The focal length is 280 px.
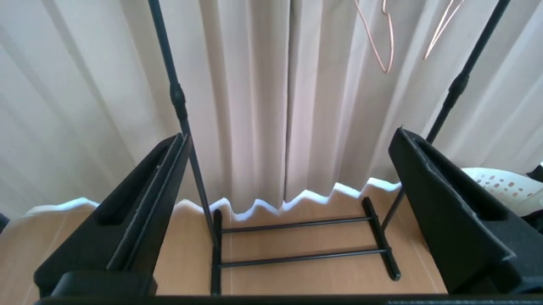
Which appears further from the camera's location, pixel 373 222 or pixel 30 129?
pixel 373 222

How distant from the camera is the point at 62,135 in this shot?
41.08 inches

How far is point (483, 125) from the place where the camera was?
1.232 meters

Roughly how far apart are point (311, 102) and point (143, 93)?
59.8 centimetres

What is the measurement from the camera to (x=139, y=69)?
2.923 ft

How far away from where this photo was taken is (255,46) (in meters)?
0.870

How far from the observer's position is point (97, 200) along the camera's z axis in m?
1.351

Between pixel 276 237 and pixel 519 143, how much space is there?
130.1 cm

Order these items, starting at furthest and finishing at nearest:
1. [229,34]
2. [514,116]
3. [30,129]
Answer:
[514,116]
[30,129]
[229,34]

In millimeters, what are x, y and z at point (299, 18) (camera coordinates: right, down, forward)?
(89, -393, 812)

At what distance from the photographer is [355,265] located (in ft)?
4.003

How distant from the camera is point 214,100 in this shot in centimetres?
98.6

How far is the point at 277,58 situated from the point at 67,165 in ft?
3.228

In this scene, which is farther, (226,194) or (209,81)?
(226,194)

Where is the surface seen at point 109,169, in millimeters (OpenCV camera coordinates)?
(-684, 76, 1194)

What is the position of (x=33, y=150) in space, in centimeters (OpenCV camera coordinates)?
(-92.7, -0.7, 109.0)

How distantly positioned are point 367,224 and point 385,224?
13.6 cm

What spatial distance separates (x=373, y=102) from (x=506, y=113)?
24.70 inches

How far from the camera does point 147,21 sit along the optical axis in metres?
0.784

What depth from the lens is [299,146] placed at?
118.5 centimetres

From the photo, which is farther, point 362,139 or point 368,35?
point 362,139

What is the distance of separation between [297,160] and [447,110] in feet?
2.023

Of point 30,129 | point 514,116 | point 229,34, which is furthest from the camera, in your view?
point 514,116
